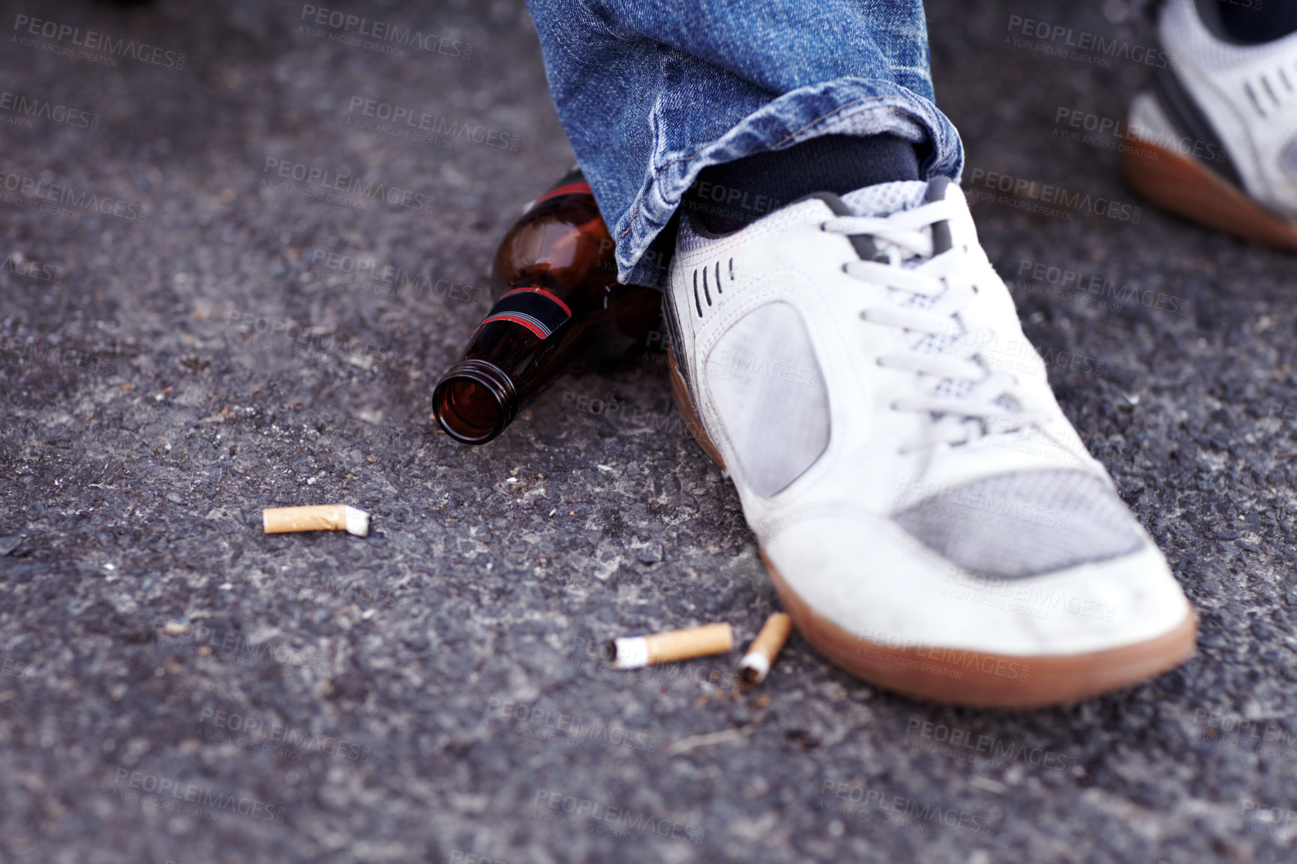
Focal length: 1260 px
Can the hand, opened 7 centimeters, get around the white sneaker located at <913, 456>?
(a) Yes
(b) No
Answer:
(b)
what is distance of the rolled jeans cuff to the camera
(a) 75.8 centimeters
(b) 18.0 centimeters
(c) 36.9 centimeters
Answer:
(c)
Which has the lower depth value, the brown glass beer bottle or the white sneaker located at <913, 456>?
(a) the brown glass beer bottle
(b) the white sneaker
Answer:
(b)
Estimate the cigarette butt located at <671, 646>'s real width, not how big it looks in the image. Give it in cm.
Answer:
0.8 centimeters
